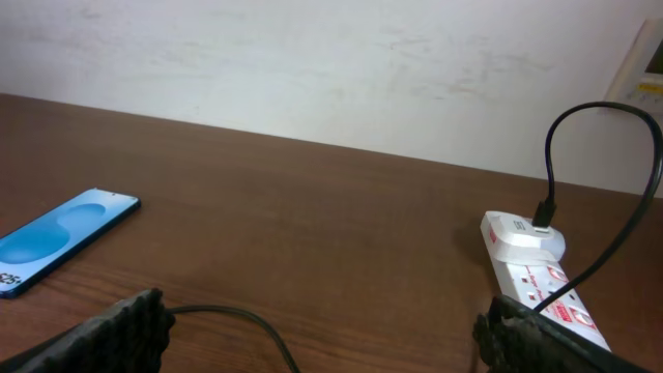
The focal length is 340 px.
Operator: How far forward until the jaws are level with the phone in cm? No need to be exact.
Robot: 20 cm
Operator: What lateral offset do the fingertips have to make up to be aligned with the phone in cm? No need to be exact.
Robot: 28 cm to the left
